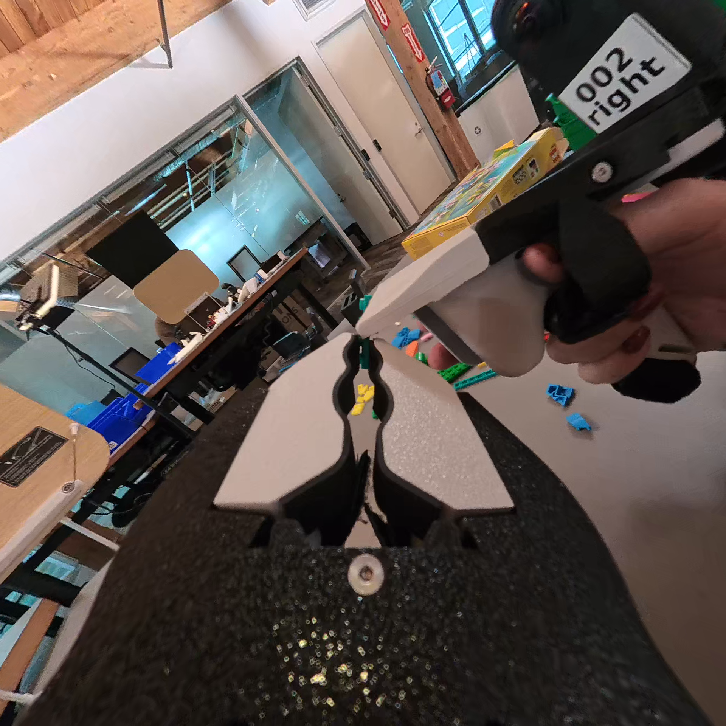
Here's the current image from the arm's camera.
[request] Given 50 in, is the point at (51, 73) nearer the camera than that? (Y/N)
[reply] N
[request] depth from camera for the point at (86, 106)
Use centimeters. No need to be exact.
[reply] I'd say 283 cm.
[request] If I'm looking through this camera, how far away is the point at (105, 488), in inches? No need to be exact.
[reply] Its depth is about 59 in.
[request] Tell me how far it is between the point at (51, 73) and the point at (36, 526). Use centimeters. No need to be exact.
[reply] Roughly 428 cm.
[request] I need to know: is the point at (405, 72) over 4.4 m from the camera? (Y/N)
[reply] N
